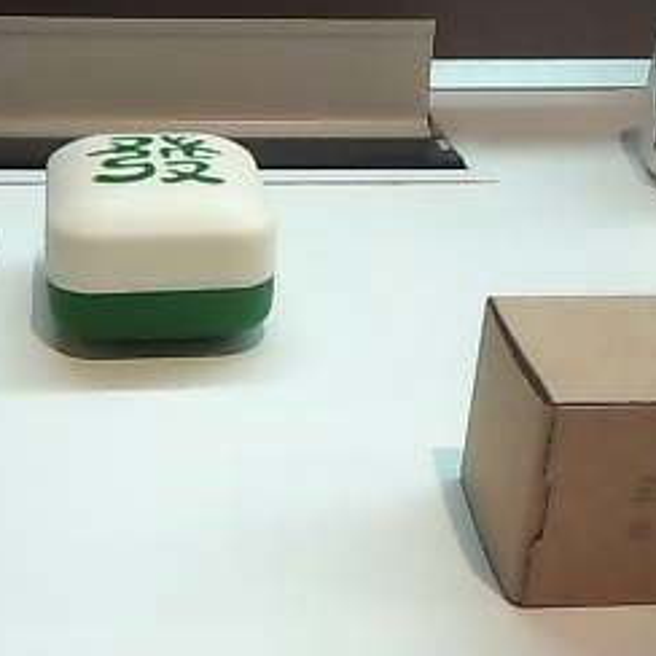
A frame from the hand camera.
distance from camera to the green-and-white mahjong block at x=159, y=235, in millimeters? Roughly 434 mm.
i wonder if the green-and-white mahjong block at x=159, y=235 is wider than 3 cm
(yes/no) Yes.
